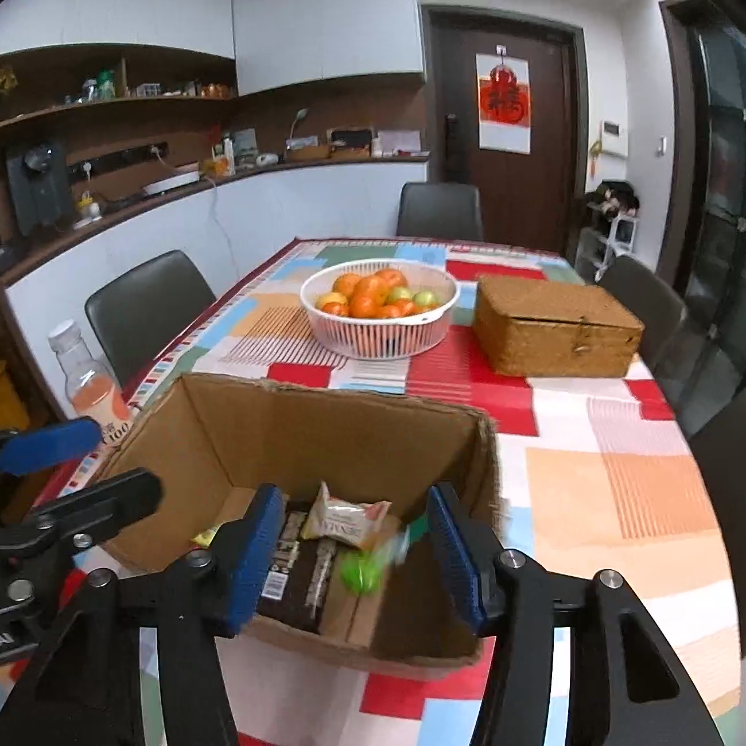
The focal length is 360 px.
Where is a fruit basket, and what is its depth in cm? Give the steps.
Pixel: (408, 335)
Edges: (305, 309), (453, 309)
Span in the image = 453 - 305 = 148 px
Real span ≈ 21.0 cm
Distance = focal length * real span / span in the image = 360 * 21.0 / 148 = 51.1 cm
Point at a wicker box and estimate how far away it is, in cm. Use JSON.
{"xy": [532, 327], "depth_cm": 41.2}
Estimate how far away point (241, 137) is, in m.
1.744
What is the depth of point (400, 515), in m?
0.293
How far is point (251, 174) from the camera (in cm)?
151.2
